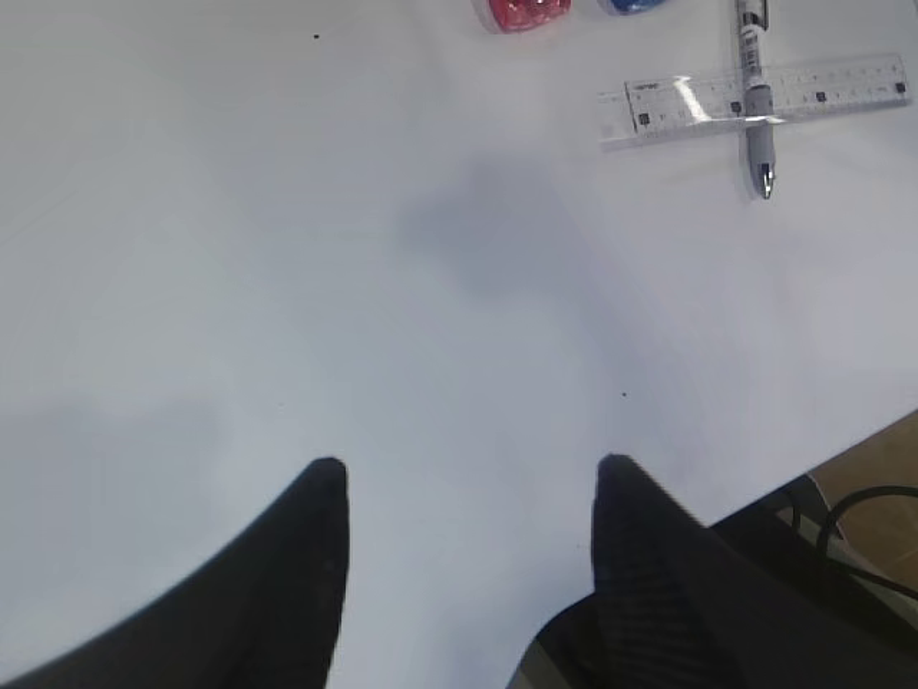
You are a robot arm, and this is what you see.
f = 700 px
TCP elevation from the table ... 197mm
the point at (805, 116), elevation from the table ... 0mm
